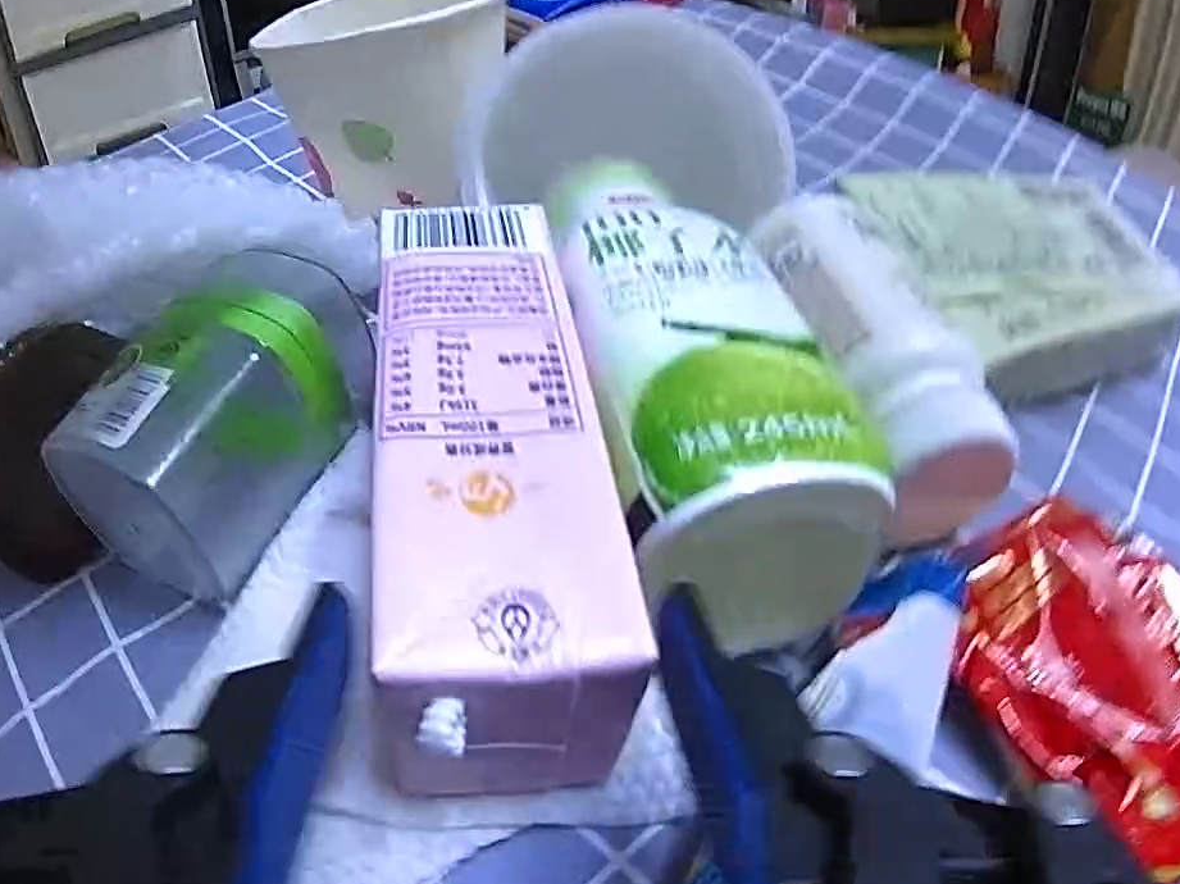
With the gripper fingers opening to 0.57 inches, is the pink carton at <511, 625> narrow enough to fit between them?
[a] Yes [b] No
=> b
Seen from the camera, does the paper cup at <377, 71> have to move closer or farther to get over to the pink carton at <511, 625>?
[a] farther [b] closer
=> b
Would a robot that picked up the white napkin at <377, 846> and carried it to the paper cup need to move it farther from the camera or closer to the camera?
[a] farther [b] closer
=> a
